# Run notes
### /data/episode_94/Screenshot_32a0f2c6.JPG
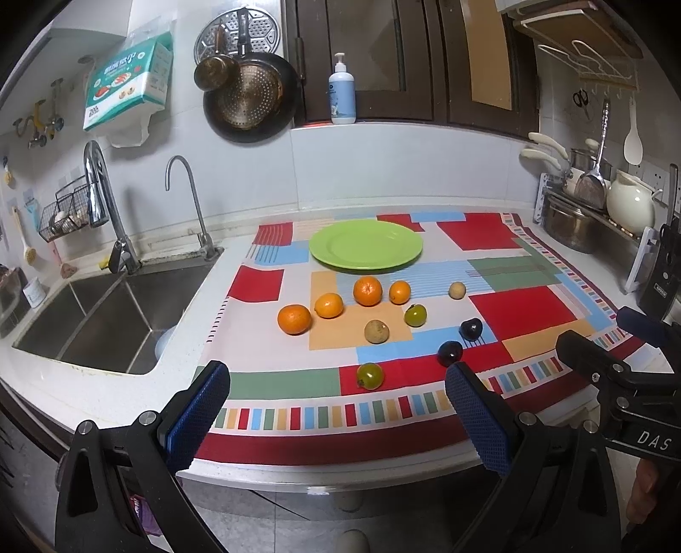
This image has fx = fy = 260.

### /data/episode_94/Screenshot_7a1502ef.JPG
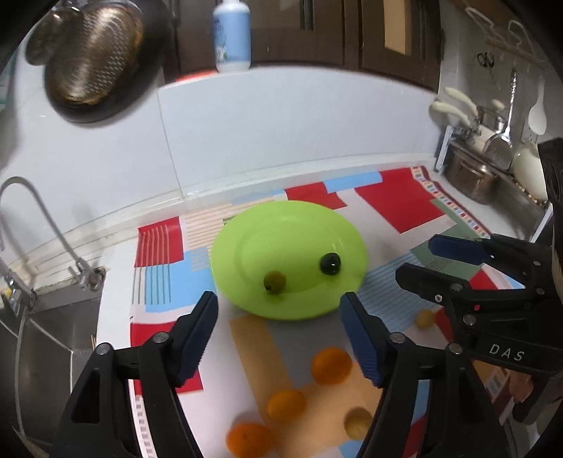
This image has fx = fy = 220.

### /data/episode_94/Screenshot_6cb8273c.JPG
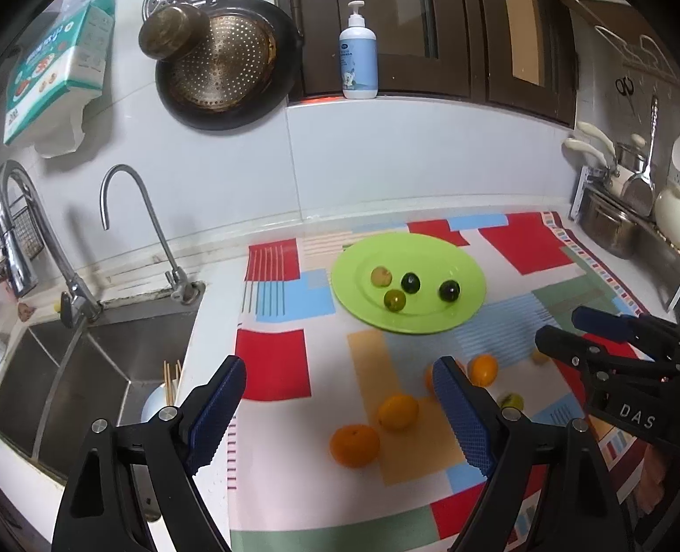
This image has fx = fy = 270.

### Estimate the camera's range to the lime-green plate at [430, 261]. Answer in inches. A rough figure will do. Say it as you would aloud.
Sixteen inches

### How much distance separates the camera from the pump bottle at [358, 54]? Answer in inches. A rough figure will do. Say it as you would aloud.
Twelve inches

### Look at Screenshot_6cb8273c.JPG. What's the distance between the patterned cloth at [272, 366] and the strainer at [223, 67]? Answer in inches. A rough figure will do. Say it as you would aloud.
Fifteen inches

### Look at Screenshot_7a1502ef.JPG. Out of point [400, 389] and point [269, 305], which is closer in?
Point [400, 389]

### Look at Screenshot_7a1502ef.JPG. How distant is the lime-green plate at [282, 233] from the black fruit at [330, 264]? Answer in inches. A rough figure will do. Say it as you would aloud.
Four inches

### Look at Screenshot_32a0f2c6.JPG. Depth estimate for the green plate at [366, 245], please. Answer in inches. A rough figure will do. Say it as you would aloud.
Twenty inches

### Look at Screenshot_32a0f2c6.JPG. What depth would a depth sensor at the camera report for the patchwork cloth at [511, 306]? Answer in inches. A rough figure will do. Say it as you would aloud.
Thirteen inches

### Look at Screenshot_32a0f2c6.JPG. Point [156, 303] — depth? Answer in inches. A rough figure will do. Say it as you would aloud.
Twenty-three inches

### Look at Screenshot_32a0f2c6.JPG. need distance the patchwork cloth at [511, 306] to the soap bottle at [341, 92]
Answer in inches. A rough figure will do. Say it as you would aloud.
Twenty-two inches

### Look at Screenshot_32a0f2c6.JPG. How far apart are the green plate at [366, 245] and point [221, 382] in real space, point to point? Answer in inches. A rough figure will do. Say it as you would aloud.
Eighteen inches

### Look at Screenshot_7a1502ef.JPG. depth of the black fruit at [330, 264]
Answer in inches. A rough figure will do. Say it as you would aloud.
Ten inches

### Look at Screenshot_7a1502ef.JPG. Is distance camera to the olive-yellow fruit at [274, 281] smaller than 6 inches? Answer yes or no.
No

